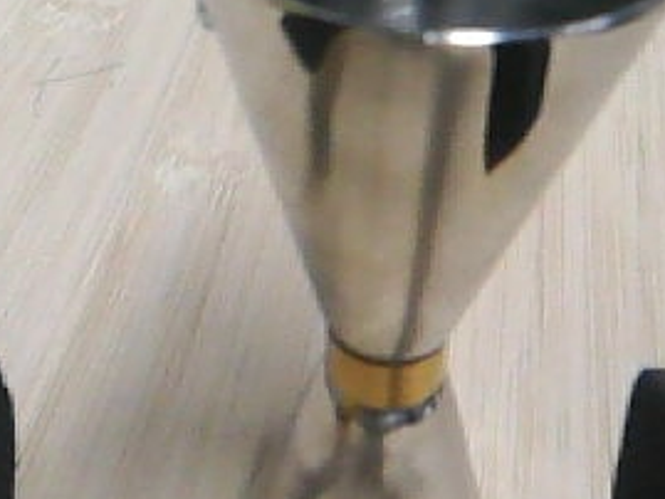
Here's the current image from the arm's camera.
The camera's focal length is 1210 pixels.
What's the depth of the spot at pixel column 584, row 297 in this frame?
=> 9.0 in
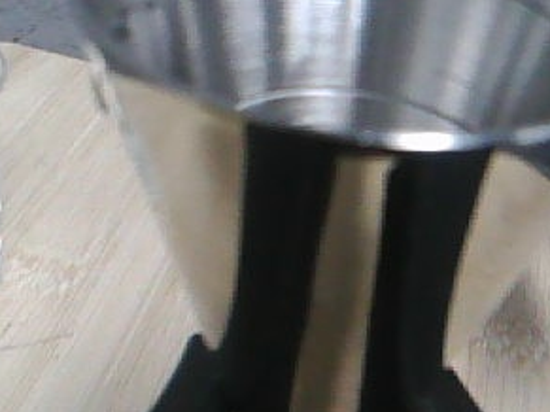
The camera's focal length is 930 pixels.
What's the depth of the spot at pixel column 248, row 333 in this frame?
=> 3.3 in
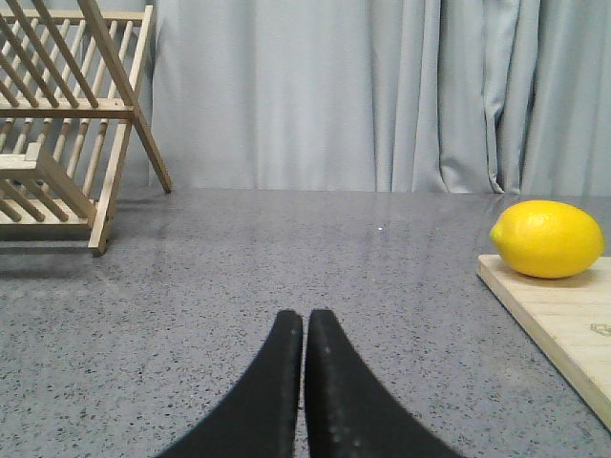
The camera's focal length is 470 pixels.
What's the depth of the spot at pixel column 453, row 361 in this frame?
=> 12.3 in
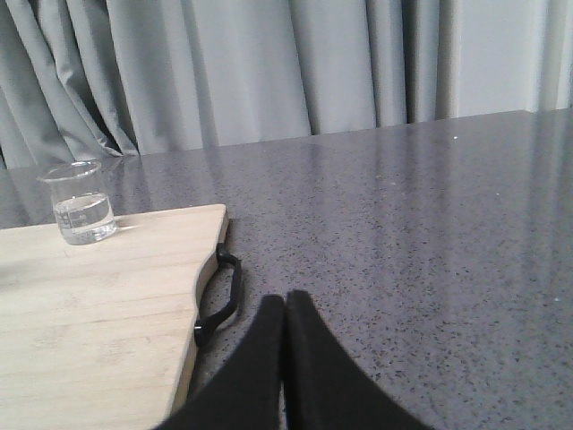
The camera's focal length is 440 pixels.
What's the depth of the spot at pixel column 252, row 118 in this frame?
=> 29.0 in
